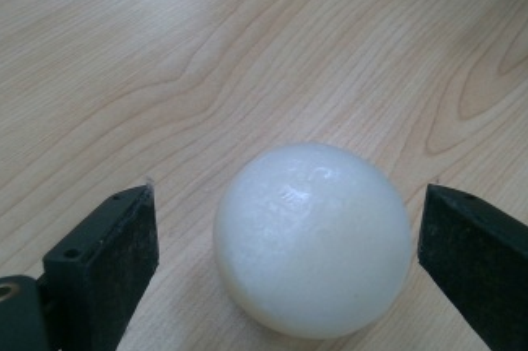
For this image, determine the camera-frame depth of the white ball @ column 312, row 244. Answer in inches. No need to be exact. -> 4 inches
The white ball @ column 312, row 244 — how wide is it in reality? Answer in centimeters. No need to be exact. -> 6 centimeters
